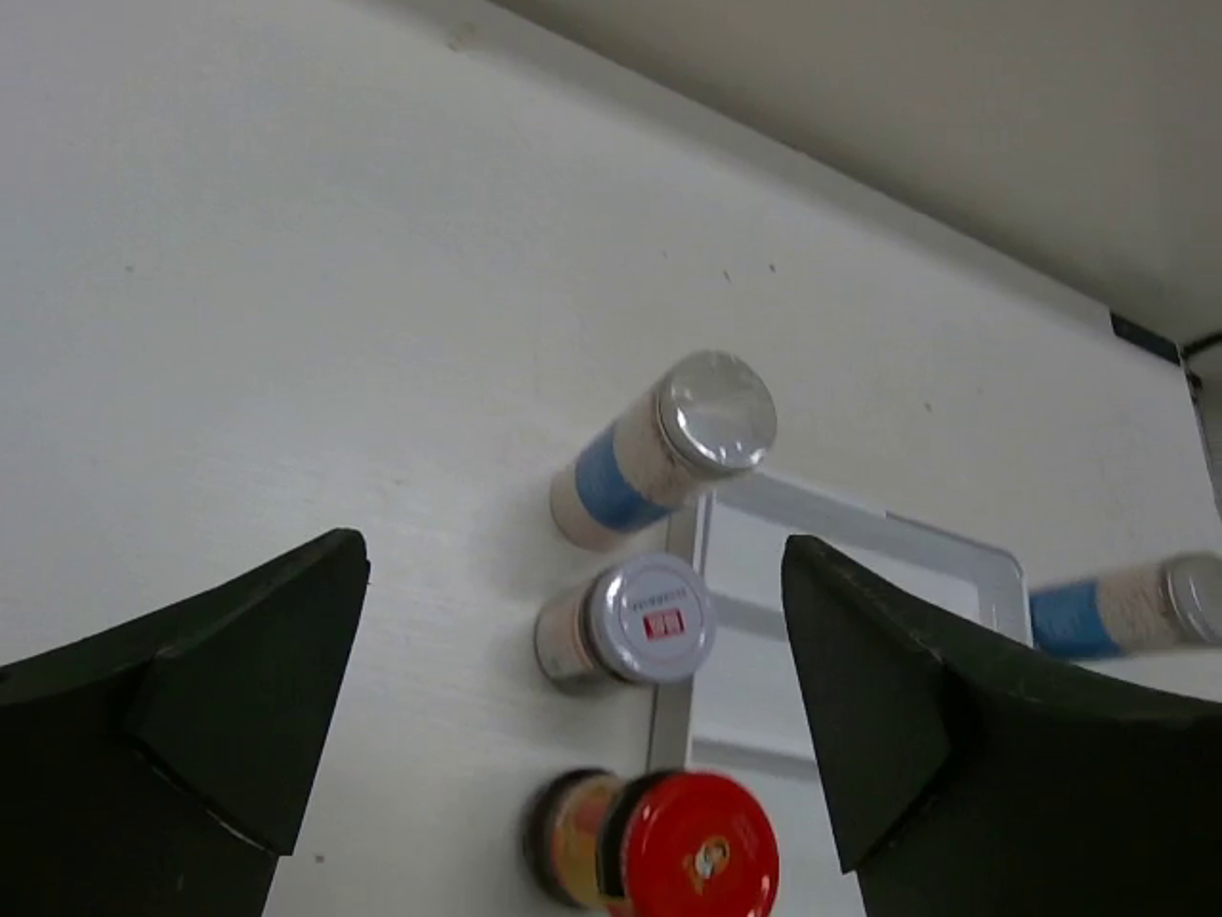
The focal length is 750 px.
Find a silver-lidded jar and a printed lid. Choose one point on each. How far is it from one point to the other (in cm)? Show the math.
Silver-lidded jar: at (697, 430), depth ≈ 32.7 cm
Printed lid: at (652, 606), depth ≈ 35.0 cm
Offset across the image ≈ 8.3 cm
Depth offset = 35.0 - 32.7 = 2.3 cm
Straight-line distance = sqrt(offset across the image^2 + depth offset^2) = sqrt(8.3^2 + 2.3^2) = 8.6 cm
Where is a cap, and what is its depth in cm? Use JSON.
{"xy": [701, 858], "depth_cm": 27.8}
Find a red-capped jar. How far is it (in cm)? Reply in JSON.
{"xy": [669, 841], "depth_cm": 27.6}
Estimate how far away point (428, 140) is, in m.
0.508
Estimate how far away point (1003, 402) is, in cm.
66.7
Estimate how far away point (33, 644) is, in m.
0.328
